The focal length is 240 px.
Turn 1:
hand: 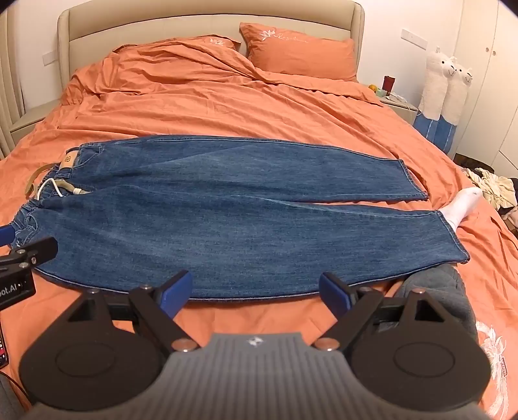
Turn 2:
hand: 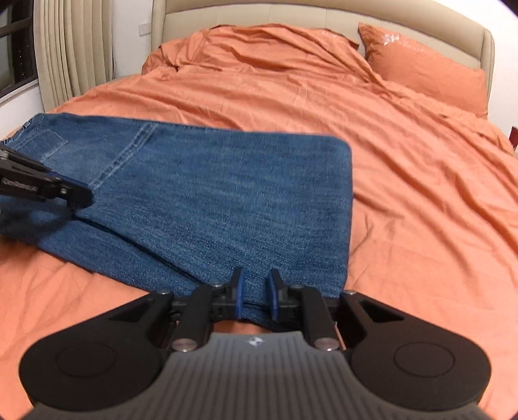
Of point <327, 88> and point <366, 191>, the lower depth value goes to point <366, 191>.
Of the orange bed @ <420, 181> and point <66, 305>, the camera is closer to point <66, 305>.
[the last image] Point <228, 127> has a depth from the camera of 35 cm.
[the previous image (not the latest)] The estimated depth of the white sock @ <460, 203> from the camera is 45 cm.
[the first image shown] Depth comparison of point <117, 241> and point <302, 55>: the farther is point <302, 55>.
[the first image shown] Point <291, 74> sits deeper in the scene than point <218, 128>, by 44 cm.
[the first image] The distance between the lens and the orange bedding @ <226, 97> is 82 cm.
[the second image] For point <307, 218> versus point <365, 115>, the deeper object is point <365, 115>.
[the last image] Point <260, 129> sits 33 cm from the camera.
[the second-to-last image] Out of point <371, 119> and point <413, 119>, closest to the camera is point <371, 119>.
